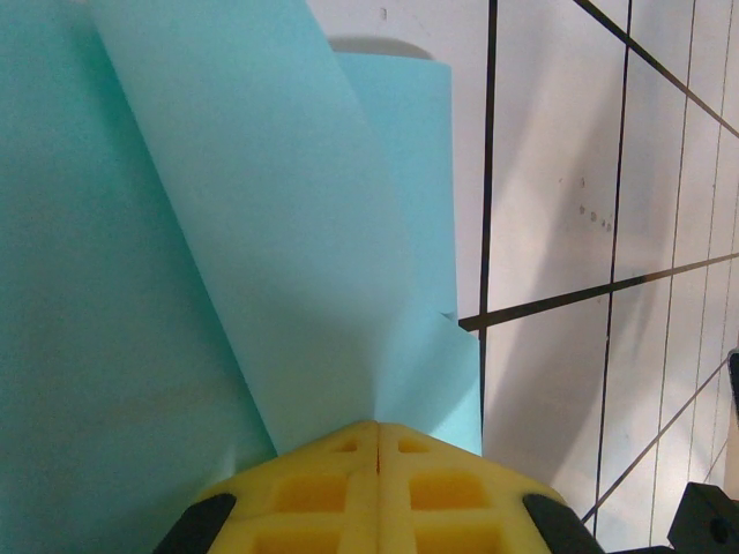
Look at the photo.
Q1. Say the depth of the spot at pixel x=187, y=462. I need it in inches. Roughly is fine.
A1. 3

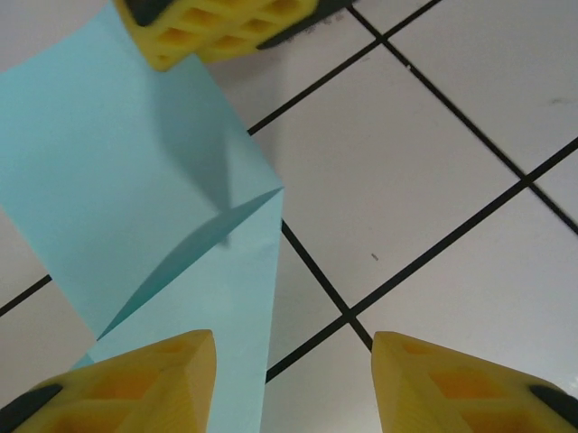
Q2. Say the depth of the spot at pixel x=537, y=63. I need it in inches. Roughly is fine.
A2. 7

